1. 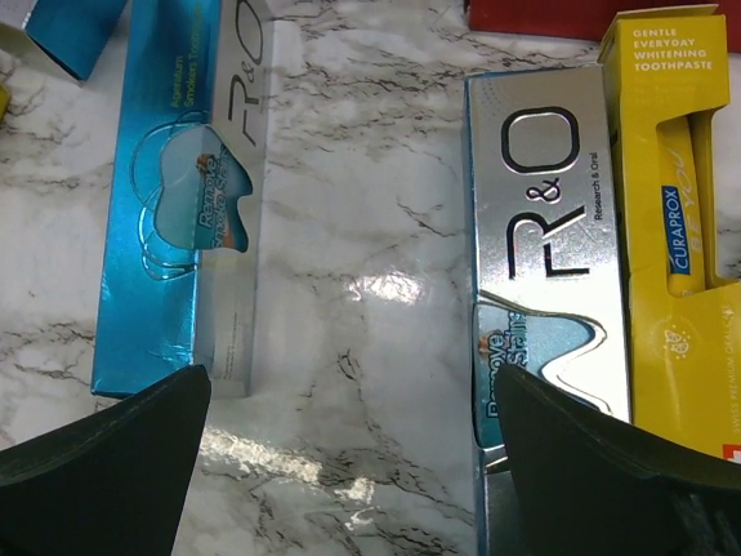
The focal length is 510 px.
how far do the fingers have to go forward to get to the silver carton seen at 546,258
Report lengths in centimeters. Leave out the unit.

4.0

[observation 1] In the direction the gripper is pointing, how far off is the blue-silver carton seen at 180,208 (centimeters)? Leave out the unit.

7.1

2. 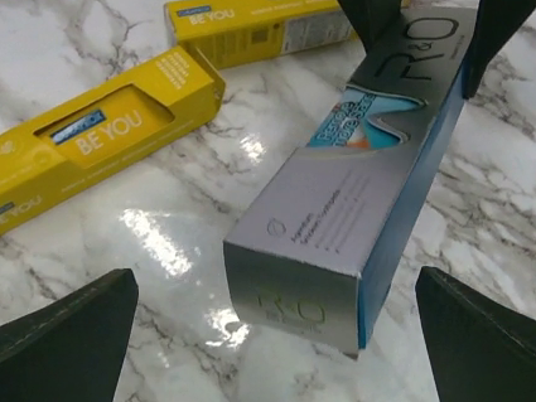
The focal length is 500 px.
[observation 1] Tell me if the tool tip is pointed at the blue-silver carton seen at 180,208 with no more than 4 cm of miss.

no

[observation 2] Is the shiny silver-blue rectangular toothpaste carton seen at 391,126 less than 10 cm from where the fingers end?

yes

